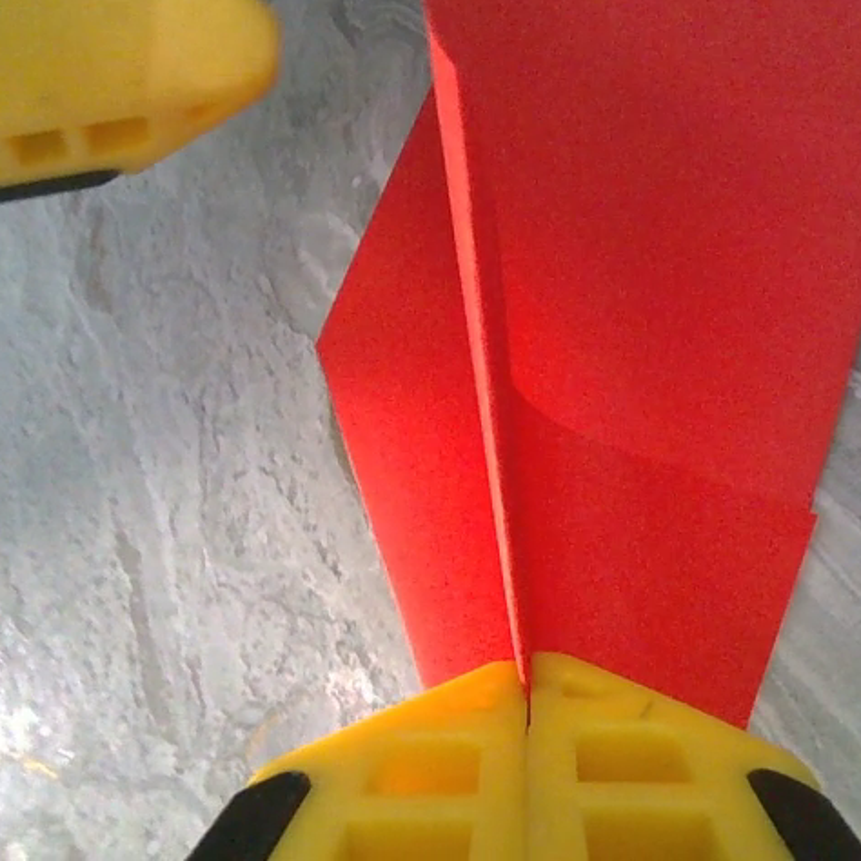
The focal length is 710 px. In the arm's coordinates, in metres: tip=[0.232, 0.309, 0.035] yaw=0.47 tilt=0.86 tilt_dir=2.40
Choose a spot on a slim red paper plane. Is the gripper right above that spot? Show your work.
Slim red paper plane: at (587, 344)
Where the gripper would land: (572, 692)
Gap right in the image ~ 0.006 m
Gap up in the image ~ 0.056 m
Image right, in the arm's axes = (cos(yaw), sin(yaw)) = (cos(0.47), sin(0.47)) = (0.892, 0.453)
Image up, in the arm's axes = (-sin(yaw), cos(yaw)) = (-0.453, 0.892)
Move = gap right * image right + gap up * image up = 0.006 * (0.892, 0.453) + 0.056 * (-0.453, 0.892) = (-0.020, 0.053) m
New position = tip + move = (0.232, 0.309) + (-0.020, 0.053) = (0.212, 0.362) m
Length of the move = sqrt((-0.020)**2 + 0.053**2) = 0.057 m
Lined up (within 0.02 m)? 0.057 >= 0.02, so no
